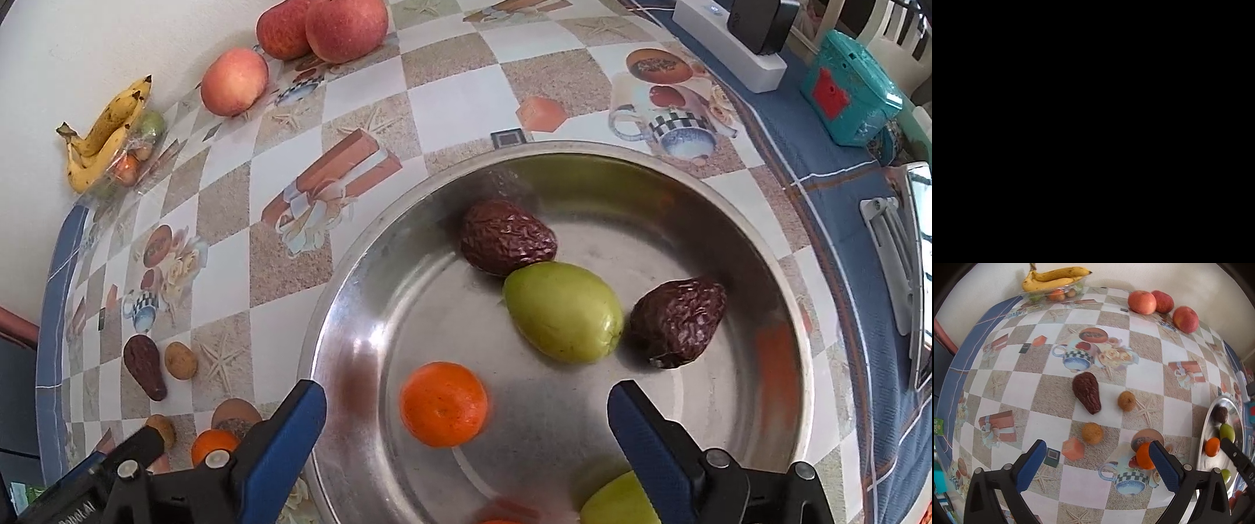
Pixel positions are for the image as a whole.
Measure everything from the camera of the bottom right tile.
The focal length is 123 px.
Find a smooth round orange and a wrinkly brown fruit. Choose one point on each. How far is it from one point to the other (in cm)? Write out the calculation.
Smooth round orange: pixel (1143, 457), depth ≈ 13.1 cm
Wrinkly brown fruit: pixel (1086, 392), depth ≈ 15.0 cm
Difference in the image plane ≈ 10.3 cm
Depth difference = 15.0 - 13.1 = 1.9 cm
Total distance = √(difference in the image plane² + depth difference²) = √(10.3² + 1.9²) = 10.5 cm
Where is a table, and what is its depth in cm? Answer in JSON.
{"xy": [1145, 367], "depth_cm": 19.0}
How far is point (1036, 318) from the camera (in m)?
0.220
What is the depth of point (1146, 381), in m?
0.185
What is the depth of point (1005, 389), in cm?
17.4
